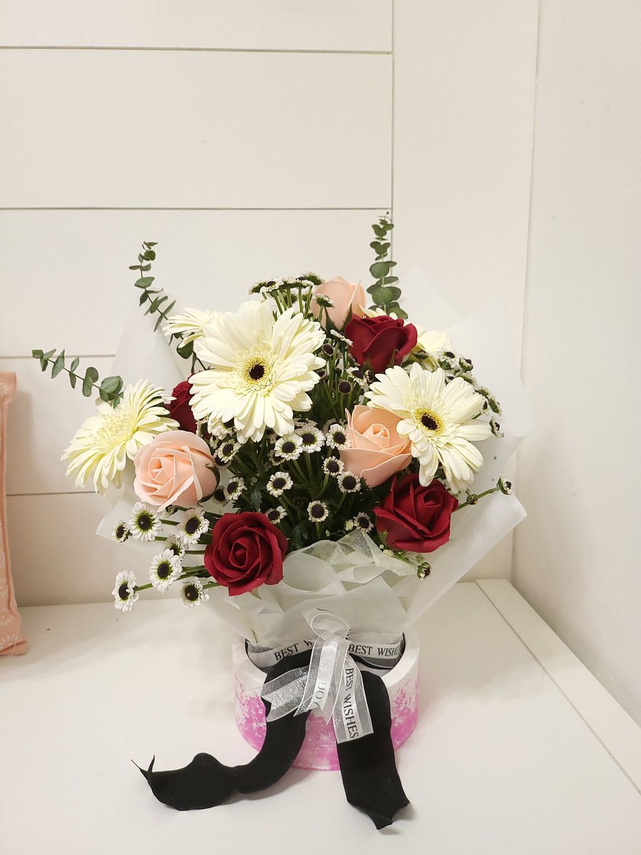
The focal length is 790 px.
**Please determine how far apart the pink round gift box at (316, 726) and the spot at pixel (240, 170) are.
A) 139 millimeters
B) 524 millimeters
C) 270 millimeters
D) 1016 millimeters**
B) 524 millimeters

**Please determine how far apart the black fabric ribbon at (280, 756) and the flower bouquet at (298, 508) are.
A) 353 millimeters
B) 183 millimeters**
B) 183 millimeters

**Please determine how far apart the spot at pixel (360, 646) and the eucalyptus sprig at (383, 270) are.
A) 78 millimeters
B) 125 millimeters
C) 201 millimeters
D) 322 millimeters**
D) 322 millimeters

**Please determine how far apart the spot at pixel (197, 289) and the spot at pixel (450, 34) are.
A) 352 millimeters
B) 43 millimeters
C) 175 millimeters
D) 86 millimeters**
A) 352 millimeters

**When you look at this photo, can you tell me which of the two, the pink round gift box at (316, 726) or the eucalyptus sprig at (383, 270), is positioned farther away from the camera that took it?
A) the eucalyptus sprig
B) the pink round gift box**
A) the eucalyptus sprig

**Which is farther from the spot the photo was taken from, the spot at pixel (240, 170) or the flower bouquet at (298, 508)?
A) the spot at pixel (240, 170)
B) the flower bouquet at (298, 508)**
A) the spot at pixel (240, 170)

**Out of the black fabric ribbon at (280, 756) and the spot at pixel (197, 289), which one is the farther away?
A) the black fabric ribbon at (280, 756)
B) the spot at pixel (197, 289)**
B) the spot at pixel (197, 289)

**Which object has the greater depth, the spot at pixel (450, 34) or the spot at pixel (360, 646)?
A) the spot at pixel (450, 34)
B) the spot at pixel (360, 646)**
A) the spot at pixel (450, 34)

